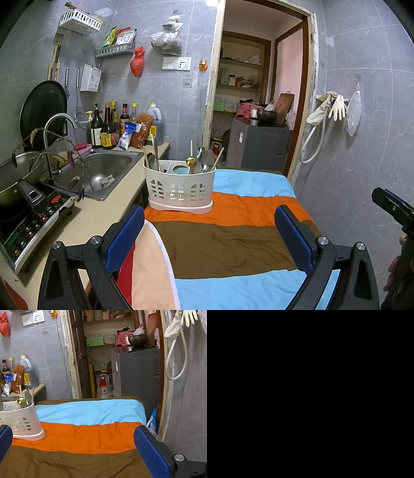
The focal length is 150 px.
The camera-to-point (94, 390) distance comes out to 2130 millimeters.
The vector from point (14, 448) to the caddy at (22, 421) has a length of 101 millimeters.
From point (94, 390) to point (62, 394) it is 1077 millimeters.
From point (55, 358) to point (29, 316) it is 372 millimeters.
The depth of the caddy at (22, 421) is 406 millimeters.
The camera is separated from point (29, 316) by 821 millimeters.
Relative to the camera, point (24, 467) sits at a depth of 321 millimeters.
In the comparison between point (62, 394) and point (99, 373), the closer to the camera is point (62, 394).
